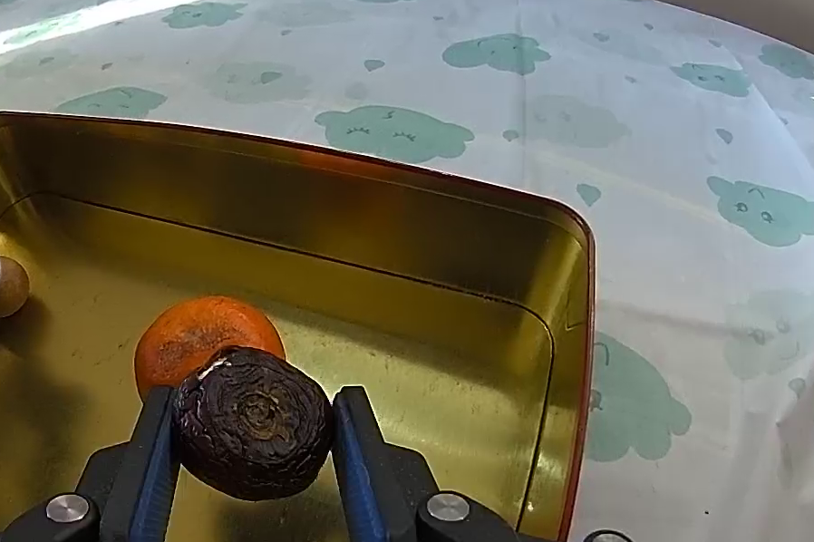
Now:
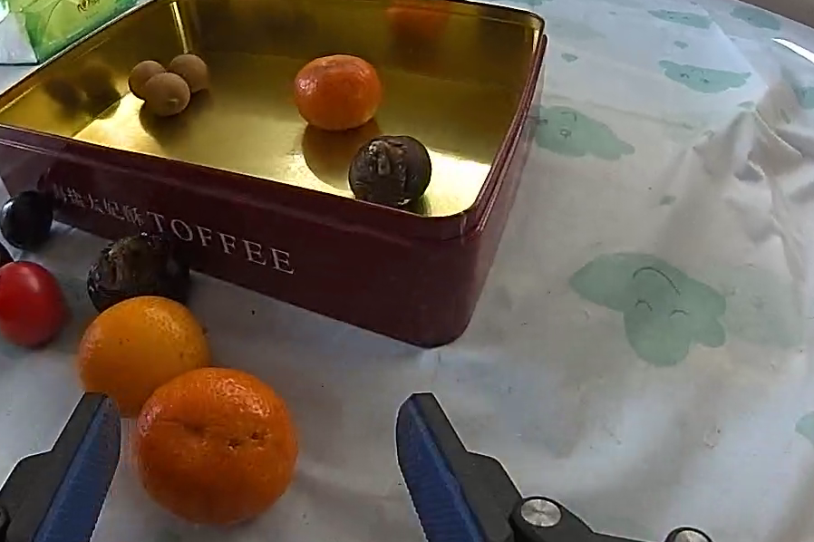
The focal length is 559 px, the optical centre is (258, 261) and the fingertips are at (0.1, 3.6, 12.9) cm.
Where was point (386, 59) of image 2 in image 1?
[310, 235]
